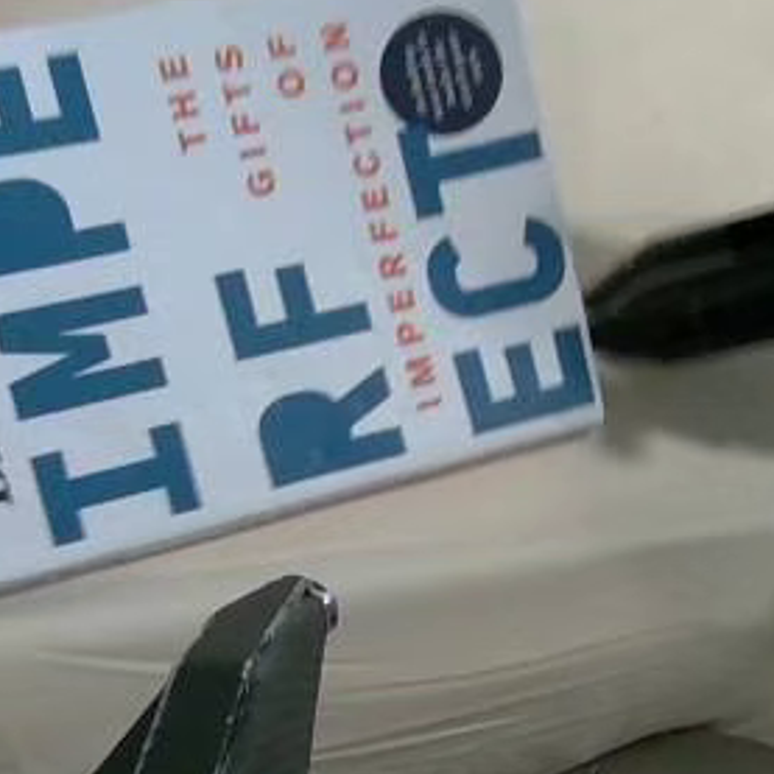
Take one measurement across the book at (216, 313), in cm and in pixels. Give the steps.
Real size ≈ 14.3 cm
Edges: (137, 13), (270, 515)
Size in the image = sqrt((270 - 137)^2 + (515 - 13)^2) = 519 px
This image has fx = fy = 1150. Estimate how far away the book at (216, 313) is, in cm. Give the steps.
Distance from the camera = focal length * real size / size in the image = 1150 * 14.3 / 519 = 31.7 cm
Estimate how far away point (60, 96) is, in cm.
30.9
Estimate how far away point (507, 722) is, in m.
0.345
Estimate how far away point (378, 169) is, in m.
0.331
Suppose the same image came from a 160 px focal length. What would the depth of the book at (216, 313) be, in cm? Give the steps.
Distance from the camera = focal length * real size / size in the image = 160 * 14.3 / 519 = 4.4 cm
